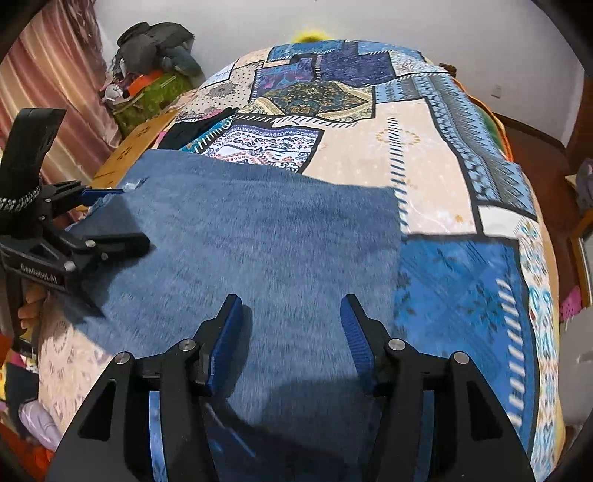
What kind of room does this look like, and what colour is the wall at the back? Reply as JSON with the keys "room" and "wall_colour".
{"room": "bedroom", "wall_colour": "white"}
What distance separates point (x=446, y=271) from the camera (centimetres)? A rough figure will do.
13
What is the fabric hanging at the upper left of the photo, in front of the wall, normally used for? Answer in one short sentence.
It is a curtain, normally used to cover a window and block light.
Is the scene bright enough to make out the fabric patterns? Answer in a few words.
Yes, it's well lit.
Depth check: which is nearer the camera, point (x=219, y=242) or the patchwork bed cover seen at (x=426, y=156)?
point (x=219, y=242)
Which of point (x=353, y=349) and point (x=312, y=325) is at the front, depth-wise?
point (x=353, y=349)
